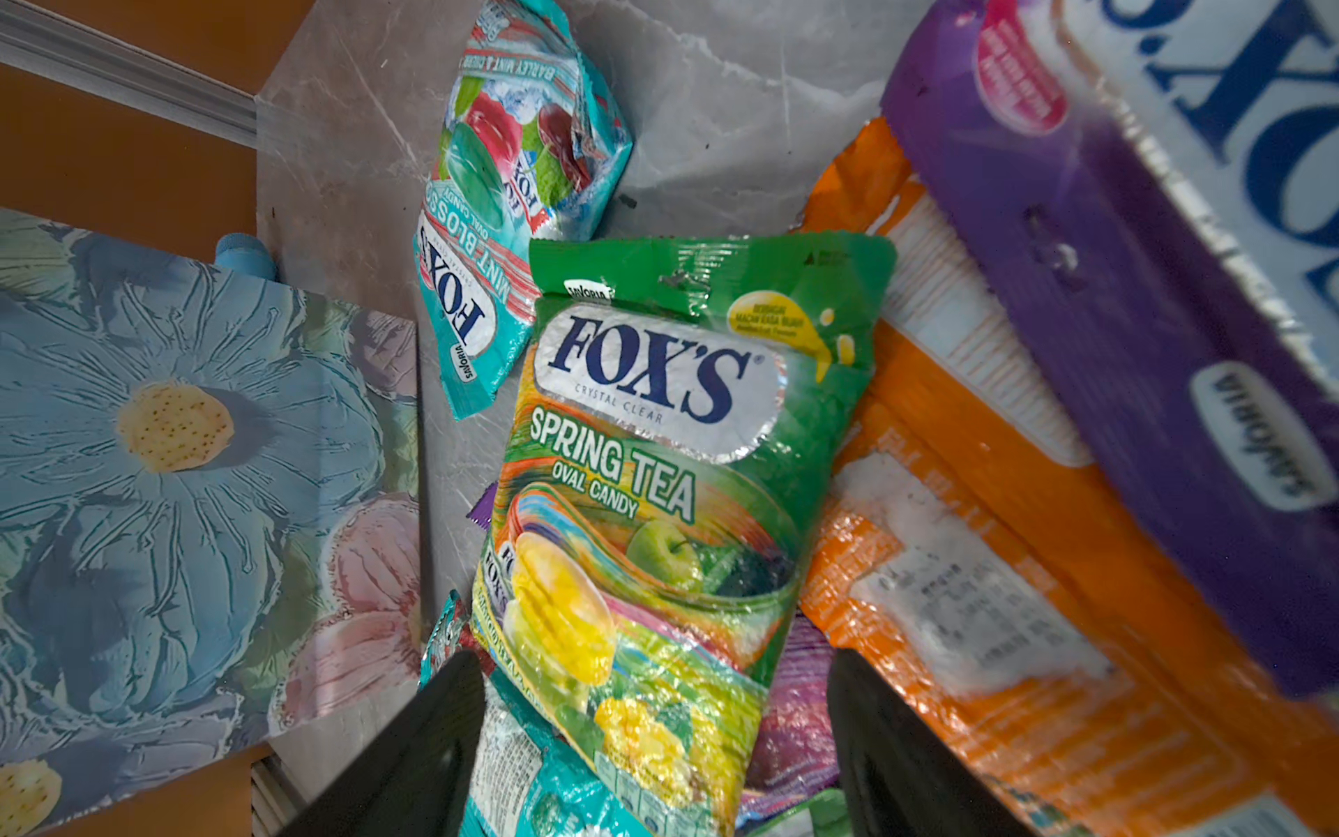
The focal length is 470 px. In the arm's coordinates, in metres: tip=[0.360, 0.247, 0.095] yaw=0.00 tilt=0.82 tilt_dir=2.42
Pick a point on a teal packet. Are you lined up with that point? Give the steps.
Teal packet: pixel (537, 141)
Spot straight below the gripper: (721, 625)
Error right in the image ~ -0.089 m
Error up in the image ~ 0.153 m
Image right, in the arm's axes = (cos(yaw), sin(yaw)) = (cos(0.00), sin(0.00)) = (1.000, 0.000)
Image up, in the arm's axes = (-sin(yaw), cos(yaw)) = (0.000, 1.000)
Move = error right * image right + error up * image up = -0.089 * (1.000, 0.000) + 0.153 * (0.000, 1.000) = (-0.089, 0.153) m
Goal = tip + move = (0.360, 0.247) + (-0.089, 0.153) = (0.271, 0.400) m
Length of the move = sqrt((-0.089)**2 + 0.153**2) = 0.177 m
Lined up (within 0.02 m)? 0.177 >= 0.02, so no
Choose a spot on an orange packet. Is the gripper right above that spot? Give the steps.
Orange packet: pixel (992, 579)
Spot straight below the gripper: (721, 625)
Error right in the image ~ 0.054 m
Error up in the image ~ 0.016 m
Image right, in the arm's axes = (cos(yaw), sin(yaw)) = (cos(0.00), sin(0.00)) = (1.000, 0.000)
Image up, in the arm's axes = (-sin(yaw), cos(yaw)) = (0.000, 1.000)
Move = error right * image right + error up * image up = 0.054 * (1.000, 0.000) + 0.016 * (0.000, 1.000) = (0.054, 0.016) m
Goal = tip + move = (0.360, 0.247) + (0.054, 0.016) = (0.414, 0.263) m
Length of the move = sqrt(0.054**2 + 0.016**2) = 0.056 m
Lined up (within 0.02 m)? 0.056 >= 0.02, so no
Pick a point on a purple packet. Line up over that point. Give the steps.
Purple packet: pixel (1118, 137)
Spot straight below the gripper: (721, 625)
Error right in the image ~ 0.075 m
Error up in the image ~ 0.095 m
Image right, in the arm's axes = (cos(yaw), sin(yaw)) = (cos(0.00), sin(0.00)) = (1.000, 0.000)
Image up, in the arm's axes = (-sin(yaw), cos(yaw)) = (0.000, 1.000)
Move = error right * image right + error up * image up = 0.075 * (1.000, 0.000) + 0.095 * (0.000, 1.000) = (0.075, 0.095) m
Goal = tip + move = (0.360, 0.247) + (0.075, 0.095) = (0.435, 0.342) m
Length of the move = sqrt(0.075**2 + 0.095**2) = 0.121 m
Lined up already (within 0.02 m)? 0.121 >= 0.02, so no
